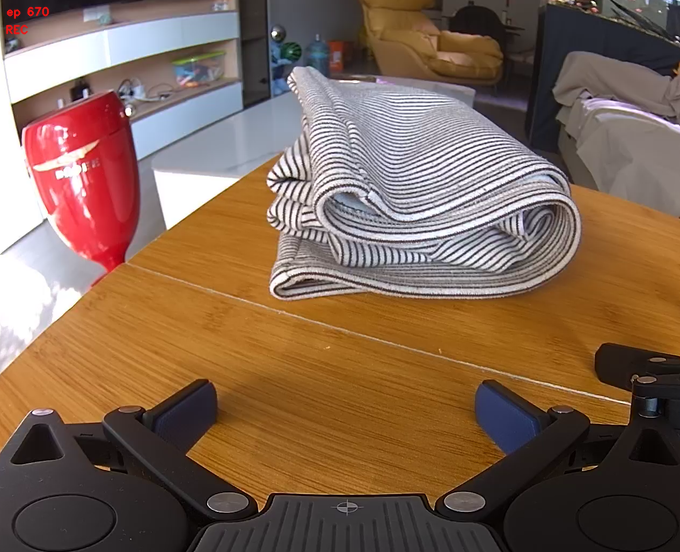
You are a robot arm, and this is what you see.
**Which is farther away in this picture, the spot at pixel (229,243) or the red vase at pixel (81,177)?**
red vase at pixel (81,177)

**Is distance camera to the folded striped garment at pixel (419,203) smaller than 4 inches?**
No

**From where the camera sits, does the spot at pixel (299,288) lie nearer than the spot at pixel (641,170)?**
Yes

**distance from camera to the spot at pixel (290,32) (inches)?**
124.0

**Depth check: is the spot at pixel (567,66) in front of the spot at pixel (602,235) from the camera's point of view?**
No

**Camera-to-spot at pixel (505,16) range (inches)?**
155.4

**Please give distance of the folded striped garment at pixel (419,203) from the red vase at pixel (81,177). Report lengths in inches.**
30.3

